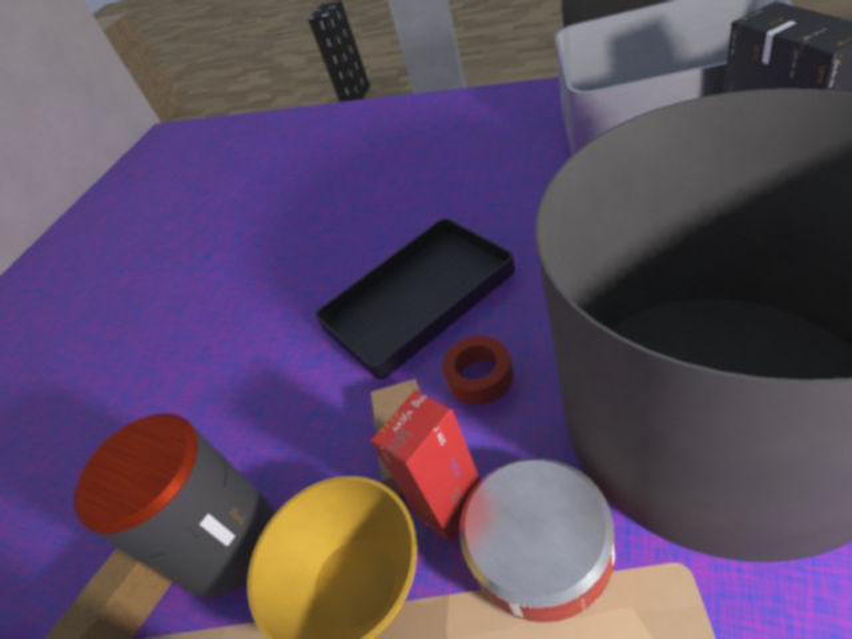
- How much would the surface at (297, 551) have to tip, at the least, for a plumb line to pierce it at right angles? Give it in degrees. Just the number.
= 58
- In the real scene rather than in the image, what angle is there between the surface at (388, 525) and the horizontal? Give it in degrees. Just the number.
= 58
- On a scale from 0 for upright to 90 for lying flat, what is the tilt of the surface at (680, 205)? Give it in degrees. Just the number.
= 0
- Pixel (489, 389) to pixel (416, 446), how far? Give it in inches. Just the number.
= 5.1
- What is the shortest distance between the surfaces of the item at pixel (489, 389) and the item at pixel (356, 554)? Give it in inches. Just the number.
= 3.9
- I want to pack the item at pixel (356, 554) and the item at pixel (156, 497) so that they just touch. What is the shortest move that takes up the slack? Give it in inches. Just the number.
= 0.8
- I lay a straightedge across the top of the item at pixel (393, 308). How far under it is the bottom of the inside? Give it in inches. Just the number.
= 0.6
